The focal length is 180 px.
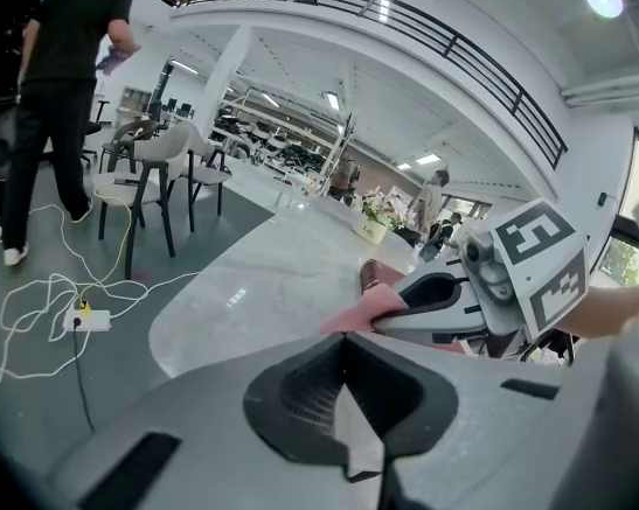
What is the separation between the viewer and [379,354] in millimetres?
77

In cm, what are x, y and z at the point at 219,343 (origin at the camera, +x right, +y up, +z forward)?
(-9.1, -7.9, 14.1)

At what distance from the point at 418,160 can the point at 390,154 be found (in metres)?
0.76

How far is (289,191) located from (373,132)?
3.26 metres

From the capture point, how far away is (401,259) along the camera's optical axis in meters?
0.65

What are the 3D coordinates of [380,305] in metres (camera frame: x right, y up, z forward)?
(0.057, -0.049, 0.160)

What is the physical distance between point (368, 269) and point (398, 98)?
3.57 metres

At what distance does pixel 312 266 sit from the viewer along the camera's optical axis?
319 millimetres

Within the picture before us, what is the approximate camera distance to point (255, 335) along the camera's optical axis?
16.6 cm

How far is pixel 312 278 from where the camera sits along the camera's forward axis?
0.950ft

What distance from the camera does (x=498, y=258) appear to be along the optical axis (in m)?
0.10

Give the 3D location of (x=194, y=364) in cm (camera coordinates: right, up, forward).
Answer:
(-10.1, -8.8, 11.6)

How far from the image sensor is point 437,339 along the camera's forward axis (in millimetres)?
126

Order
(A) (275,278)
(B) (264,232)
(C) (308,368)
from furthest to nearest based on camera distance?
(B) (264,232)
(A) (275,278)
(C) (308,368)

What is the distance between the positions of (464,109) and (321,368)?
284.0cm

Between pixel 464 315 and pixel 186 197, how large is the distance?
2.33 meters

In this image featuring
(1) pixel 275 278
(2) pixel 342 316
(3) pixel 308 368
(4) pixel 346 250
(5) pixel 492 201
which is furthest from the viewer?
(5) pixel 492 201

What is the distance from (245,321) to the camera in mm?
173

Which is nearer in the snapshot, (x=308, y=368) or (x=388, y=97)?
(x=308, y=368)

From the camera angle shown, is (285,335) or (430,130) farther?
(430,130)

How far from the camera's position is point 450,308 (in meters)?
0.12

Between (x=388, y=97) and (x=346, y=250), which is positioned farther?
(x=388, y=97)

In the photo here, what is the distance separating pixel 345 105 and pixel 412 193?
285.6 centimetres
